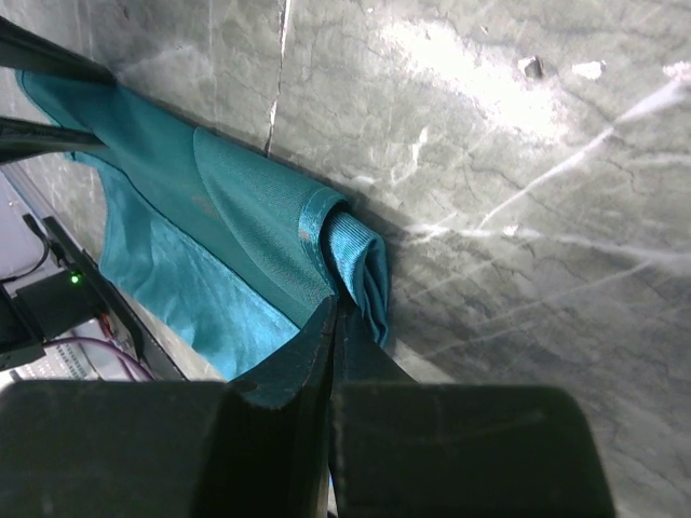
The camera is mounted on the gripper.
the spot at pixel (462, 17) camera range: 8.7 centimetres
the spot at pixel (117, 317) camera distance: 43.0 centimetres
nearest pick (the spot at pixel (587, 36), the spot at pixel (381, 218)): the spot at pixel (587, 36)
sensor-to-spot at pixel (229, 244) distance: 19.6 centimetres
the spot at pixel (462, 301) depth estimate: 12.0 centimetres
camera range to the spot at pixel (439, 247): 11.7 centimetres
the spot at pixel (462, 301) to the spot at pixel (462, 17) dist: 7.1 centimetres
